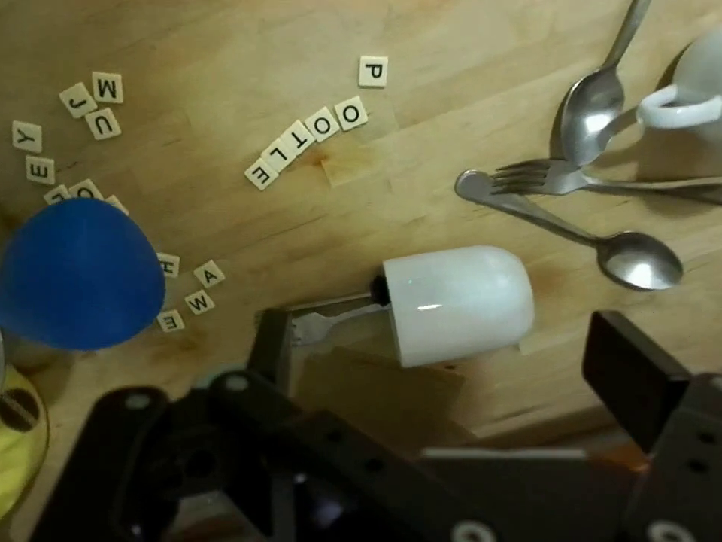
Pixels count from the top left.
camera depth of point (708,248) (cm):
45.3
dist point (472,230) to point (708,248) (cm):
18.9
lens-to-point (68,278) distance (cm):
25.1
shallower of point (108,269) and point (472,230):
point (108,269)
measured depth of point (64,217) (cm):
25.5
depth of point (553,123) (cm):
39.6
